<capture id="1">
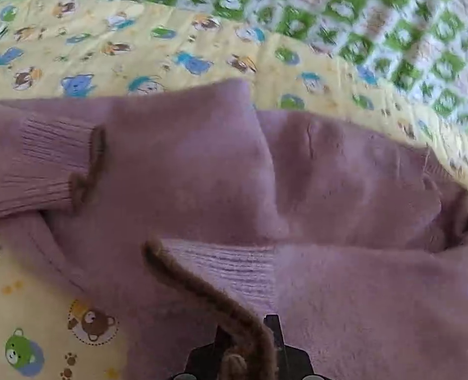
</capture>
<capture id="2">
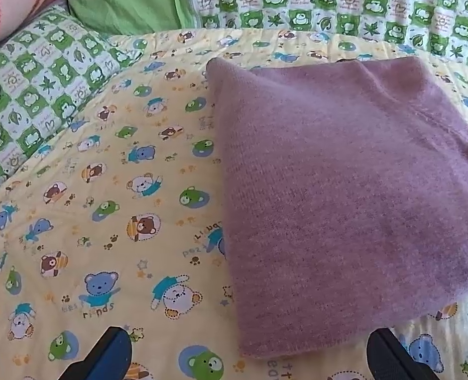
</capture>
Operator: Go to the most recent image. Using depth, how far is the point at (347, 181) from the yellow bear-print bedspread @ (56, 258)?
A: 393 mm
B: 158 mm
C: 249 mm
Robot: C
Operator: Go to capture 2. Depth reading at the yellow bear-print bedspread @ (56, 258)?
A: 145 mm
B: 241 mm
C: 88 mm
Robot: B
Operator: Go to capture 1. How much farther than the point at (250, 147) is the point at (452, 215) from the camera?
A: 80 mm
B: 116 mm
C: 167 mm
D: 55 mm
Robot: D
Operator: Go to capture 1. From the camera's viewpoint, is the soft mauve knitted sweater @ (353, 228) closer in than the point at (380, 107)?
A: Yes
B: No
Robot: A
